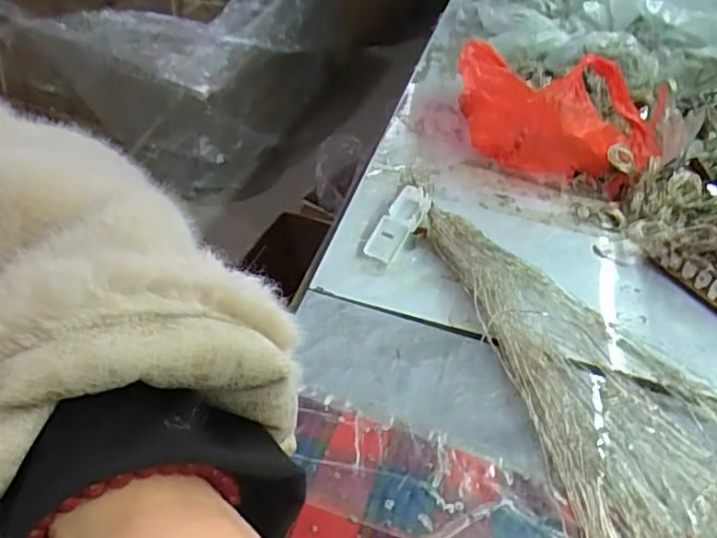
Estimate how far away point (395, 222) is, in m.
0.369
